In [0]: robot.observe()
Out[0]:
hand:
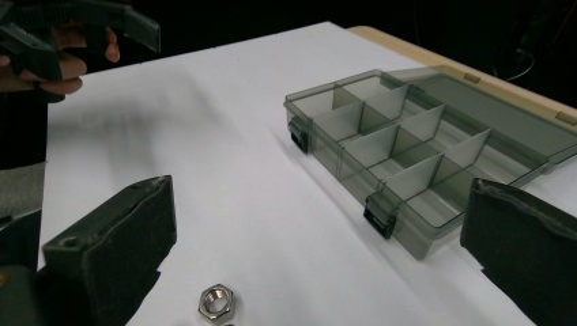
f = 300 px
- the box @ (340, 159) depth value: 25.0 cm
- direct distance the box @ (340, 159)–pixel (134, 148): 22.6 cm
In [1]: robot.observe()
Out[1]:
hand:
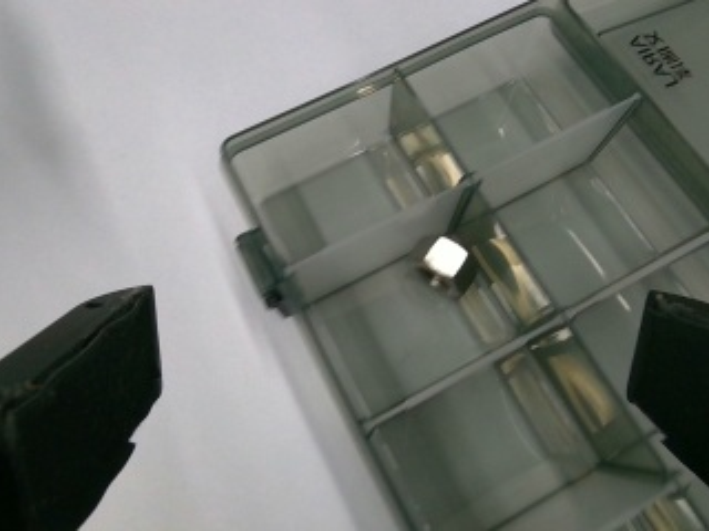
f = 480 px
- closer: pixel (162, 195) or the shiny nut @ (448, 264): The shiny nut @ (448, 264)
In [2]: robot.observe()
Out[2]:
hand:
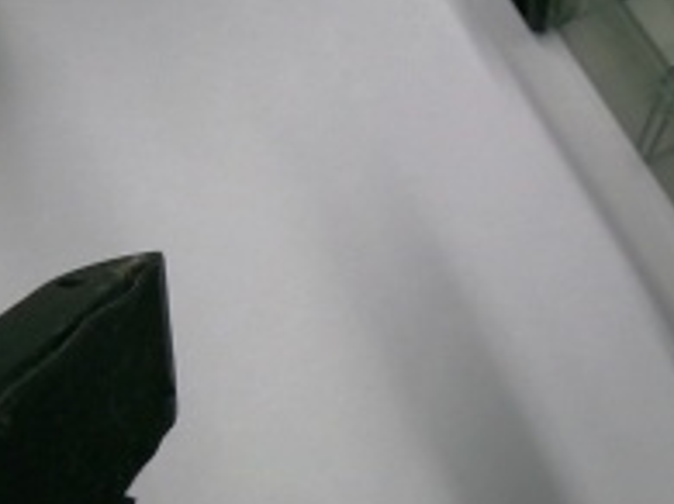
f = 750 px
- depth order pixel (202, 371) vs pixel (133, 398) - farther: Pixel (202, 371)
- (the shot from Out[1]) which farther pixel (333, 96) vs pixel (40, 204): Pixel (40, 204)
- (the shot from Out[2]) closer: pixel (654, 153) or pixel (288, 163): Pixel (654, 153)
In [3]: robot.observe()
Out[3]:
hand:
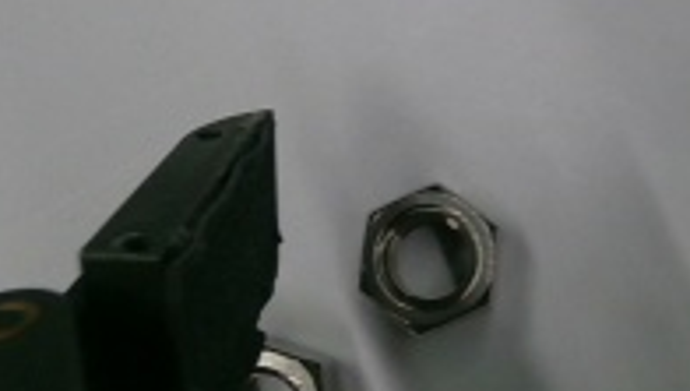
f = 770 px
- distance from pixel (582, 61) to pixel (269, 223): 6.3 cm
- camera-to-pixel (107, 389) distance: 7.2 cm
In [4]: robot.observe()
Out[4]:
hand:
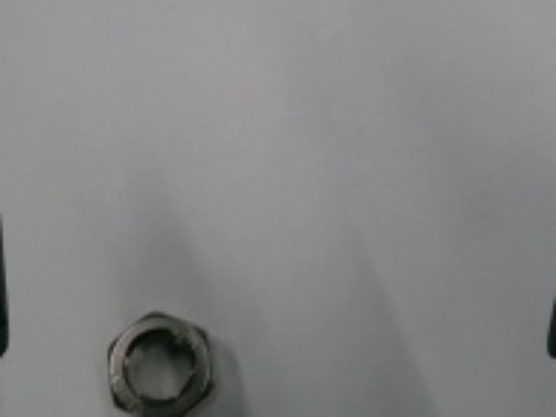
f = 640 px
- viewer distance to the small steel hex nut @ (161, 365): 13.4 cm
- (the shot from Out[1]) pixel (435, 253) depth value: 16.2 cm
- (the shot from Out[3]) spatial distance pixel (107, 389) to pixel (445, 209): 6.0 cm
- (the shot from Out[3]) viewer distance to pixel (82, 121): 14.3 cm
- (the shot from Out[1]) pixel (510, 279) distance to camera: 15.5 cm
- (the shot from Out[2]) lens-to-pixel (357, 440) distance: 17.7 cm
